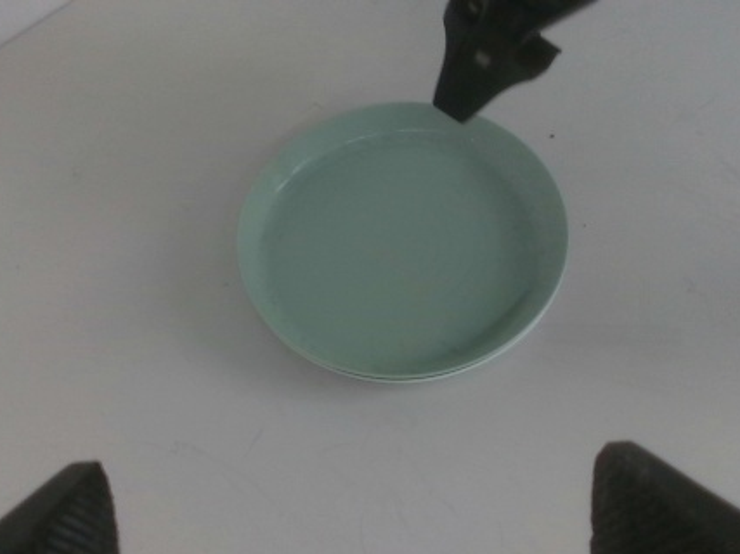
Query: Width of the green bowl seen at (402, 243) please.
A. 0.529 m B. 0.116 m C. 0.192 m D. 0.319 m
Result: C. 0.192 m
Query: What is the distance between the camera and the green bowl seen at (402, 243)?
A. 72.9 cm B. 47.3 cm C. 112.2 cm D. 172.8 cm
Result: B. 47.3 cm
